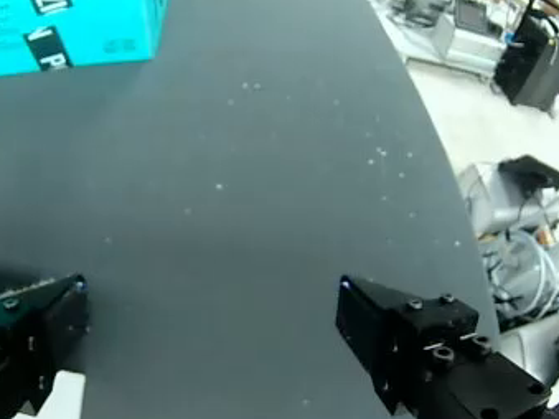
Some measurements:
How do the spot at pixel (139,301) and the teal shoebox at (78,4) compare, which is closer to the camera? the spot at pixel (139,301)
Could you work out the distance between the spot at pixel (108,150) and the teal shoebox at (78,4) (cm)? I'd say 20.7 cm.
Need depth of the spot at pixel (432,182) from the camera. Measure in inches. The depth is 15.6 in.
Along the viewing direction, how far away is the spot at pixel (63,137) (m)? Around 0.352 m.
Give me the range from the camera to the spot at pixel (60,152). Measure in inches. Maybe 13.4 in.
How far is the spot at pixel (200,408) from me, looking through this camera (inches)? About 9.5 in from the camera.
